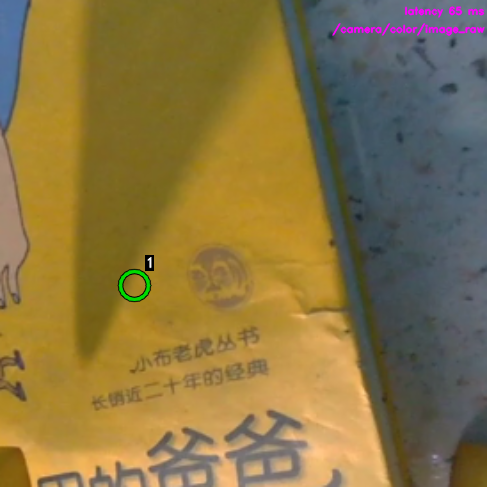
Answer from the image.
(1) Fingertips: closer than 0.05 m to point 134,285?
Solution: Yes
